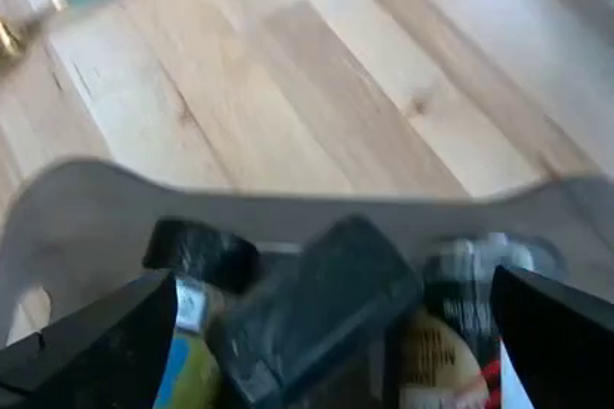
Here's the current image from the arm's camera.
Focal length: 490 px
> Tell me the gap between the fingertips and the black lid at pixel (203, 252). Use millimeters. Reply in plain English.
Approximately 78 millimeters.
